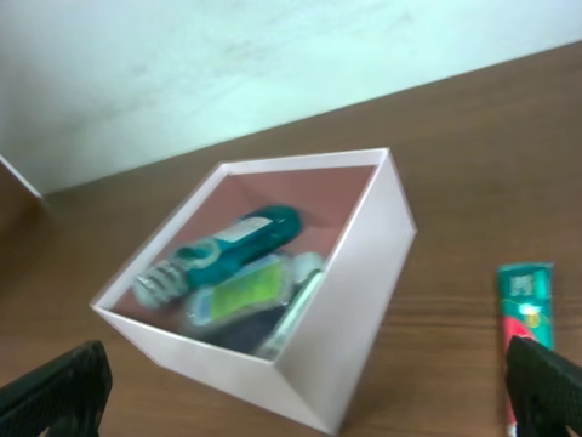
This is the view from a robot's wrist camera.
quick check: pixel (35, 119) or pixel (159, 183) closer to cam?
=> pixel (159, 183)
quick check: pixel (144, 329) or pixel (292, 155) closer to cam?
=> pixel (144, 329)
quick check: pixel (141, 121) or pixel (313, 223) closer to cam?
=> pixel (313, 223)
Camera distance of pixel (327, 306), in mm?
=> 238
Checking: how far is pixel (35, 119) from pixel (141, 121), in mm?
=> 267
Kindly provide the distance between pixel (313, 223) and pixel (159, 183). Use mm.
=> 415
